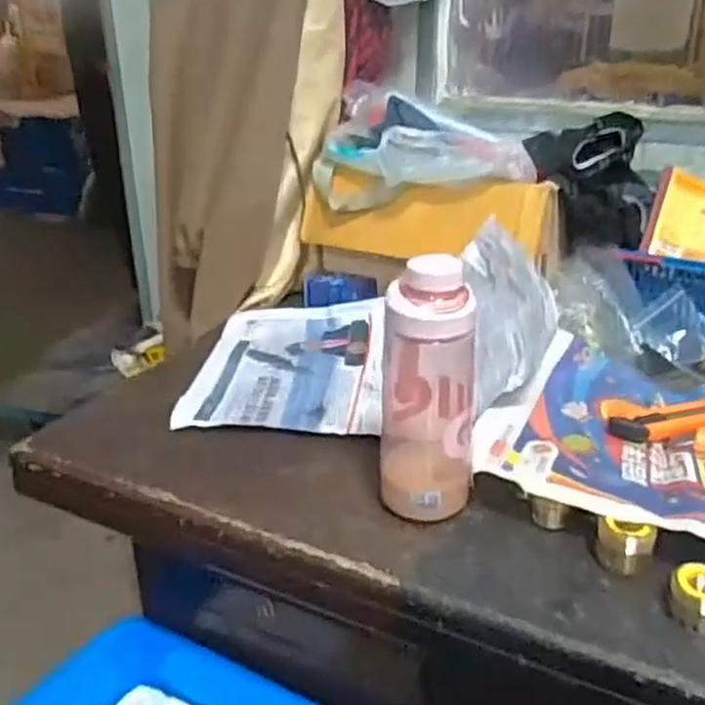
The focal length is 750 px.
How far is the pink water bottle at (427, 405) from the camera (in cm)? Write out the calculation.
Edges: (434, 253), (423, 523)
Physical size ≈ 21.5 cm
Apparent size = sqrt((434 - 423)^2 + (523 - 253)^2) = 270 px
Distance from the camera = focal length * physical size / apparent size = 750 * 21.5 / 270 = 59.7 cm
